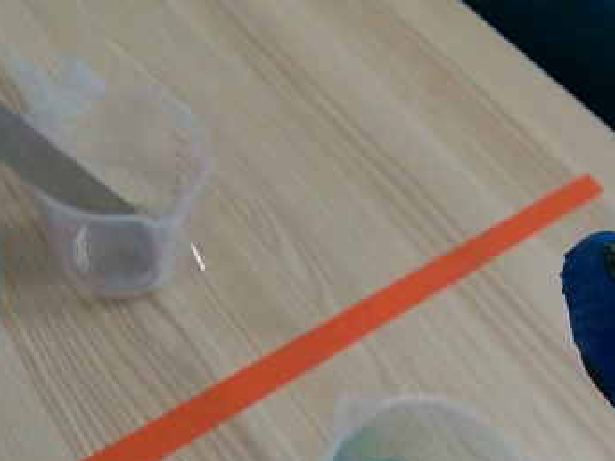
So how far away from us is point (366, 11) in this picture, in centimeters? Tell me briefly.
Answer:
Point (366, 11) is at a depth of 60.4 centimeters.
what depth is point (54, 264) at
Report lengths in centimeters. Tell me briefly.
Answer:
Point (54, 264) lies at roughly 39.6 centimeters from the camera.
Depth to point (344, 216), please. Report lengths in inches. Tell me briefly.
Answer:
The range from the camera to point (344, 216) is 18.1 inches.
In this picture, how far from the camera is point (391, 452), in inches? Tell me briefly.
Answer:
The camera is separated from point (391, 452) by 12.5 inches.
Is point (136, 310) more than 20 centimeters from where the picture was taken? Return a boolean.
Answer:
true
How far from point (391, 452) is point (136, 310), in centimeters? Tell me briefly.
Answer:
The distance of point (136, 310) from point (391, 452) is about 16.1 centimeters.
